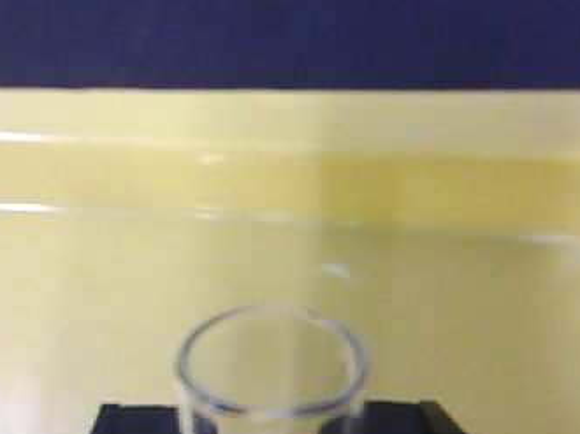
In this photo, of the point at 134,78 and the point at 440,255, the one closer to the camera is the point at 440,255.
Comparing the point at 190,266 and the point at 568,116, the more distant object is the point at 190,266.
As for the point at 324,297 and the point at 445,169, the farther away is the point at 324,297.
The point at 463,313 sits 205 mm from the camera.
The 3D distance between the point at 190,266 and the point at 445,169 comes to 79 mm.
